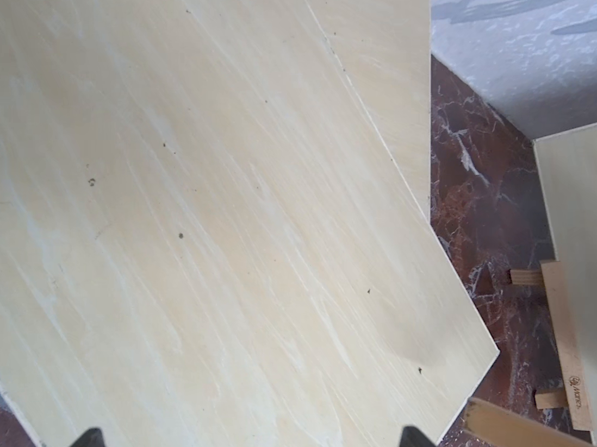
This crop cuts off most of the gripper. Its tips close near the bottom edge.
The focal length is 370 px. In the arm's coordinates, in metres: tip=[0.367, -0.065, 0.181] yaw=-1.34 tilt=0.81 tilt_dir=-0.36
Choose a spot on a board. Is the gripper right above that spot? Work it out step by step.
Board: pixel (97, 121)
Spot straight below the gripper: (138, 375)
Offset right in the picture ~ -0.027 m
Offset up in the picture ~ 0.138 m
Picture right, in the arm's axes = (cos(yaw), sin(yaw)) = (cos(-1.34), sin(-1.34)) = (0.229, -0.973)
Picture up, in the arm's axes = (-sin(yaw), cos(yaw)) = (0.973, 0.229)
Move = offset right * picture right + offset up * picture up = -0.027 * (0.229, -0.973) + 0.138 * (0.973, 0.229) = (0.128, 0.058) m
Target = tip + move = (0.367, -0.065) + (0.128, 0.058) = (0.495, -0.007) m
Length of the move = sqrt(0.128**2 + 0.058**2) = 0.141 m
Lined up (within 0.02 m)? 0.141 >= 0.02, so no
